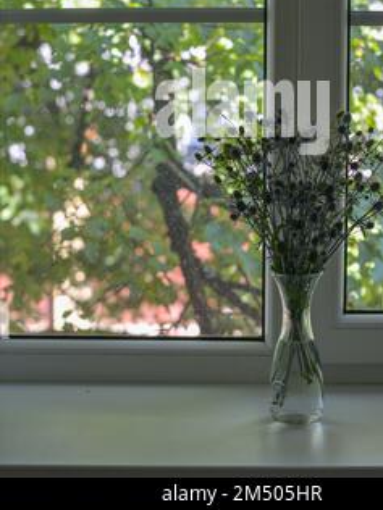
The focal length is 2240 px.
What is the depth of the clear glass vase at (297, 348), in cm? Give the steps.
Opposite edges: (297, 276), (296, 423)
Physical size: about 22.2 cm
Size in pixels = sqrt((297 - 296)^2 + (423 - 276)^2) = 147 px
Distance from the camera = focal length * physical size / size in pixels = 2240 * 22.2 / 147 = 338.3 cm
